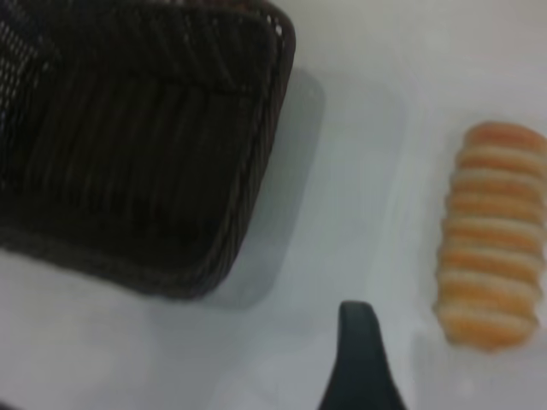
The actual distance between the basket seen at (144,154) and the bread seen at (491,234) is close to 10.9 in.
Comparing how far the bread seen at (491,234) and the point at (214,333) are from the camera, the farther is the point at (214,333).
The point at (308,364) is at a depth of 14.4 in.
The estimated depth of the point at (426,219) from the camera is 14.7 in.
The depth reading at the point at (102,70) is 18.7 in.
